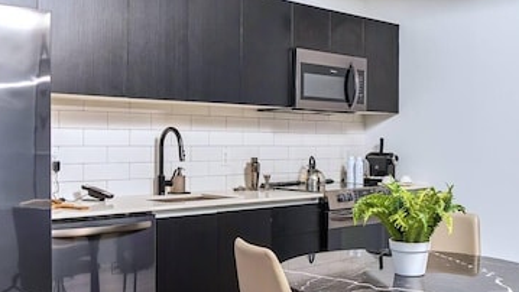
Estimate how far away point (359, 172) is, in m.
4.992
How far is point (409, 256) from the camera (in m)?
2.350
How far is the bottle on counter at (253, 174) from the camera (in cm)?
442.6
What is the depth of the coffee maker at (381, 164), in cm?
509.8
